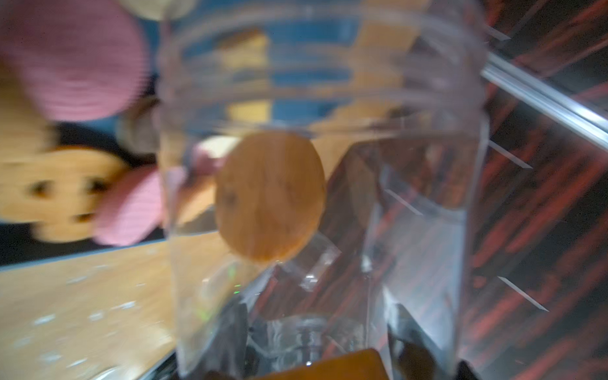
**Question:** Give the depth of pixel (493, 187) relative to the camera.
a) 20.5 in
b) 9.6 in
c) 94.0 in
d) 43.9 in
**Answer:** a

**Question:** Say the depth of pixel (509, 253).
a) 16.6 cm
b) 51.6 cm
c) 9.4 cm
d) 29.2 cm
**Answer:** b

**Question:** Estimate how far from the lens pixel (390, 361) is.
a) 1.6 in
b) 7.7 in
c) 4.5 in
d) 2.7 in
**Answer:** d

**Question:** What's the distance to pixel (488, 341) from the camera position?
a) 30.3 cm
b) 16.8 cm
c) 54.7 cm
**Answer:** c

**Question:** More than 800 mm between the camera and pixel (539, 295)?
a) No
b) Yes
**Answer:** a

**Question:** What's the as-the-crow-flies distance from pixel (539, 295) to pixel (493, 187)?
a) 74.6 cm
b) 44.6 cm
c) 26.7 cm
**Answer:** c

